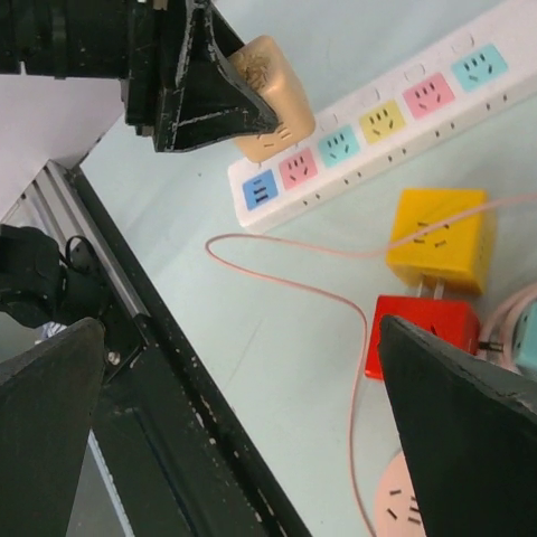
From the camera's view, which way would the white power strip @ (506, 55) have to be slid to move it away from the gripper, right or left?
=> right
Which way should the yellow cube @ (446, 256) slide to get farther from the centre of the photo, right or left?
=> right
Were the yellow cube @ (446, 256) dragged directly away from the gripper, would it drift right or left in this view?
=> right
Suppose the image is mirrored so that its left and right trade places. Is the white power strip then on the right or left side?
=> left
